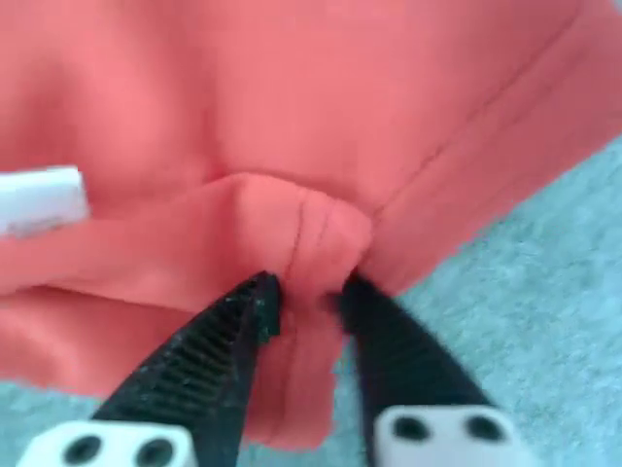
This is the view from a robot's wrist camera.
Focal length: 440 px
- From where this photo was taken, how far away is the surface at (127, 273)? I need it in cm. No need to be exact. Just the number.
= 13
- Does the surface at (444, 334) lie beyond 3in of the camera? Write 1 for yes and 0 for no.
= 1
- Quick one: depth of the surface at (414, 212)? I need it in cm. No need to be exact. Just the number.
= 14
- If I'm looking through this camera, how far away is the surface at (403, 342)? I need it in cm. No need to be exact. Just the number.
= 10
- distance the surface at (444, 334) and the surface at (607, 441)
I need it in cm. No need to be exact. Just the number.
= 11
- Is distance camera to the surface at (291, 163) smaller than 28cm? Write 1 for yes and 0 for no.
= 1
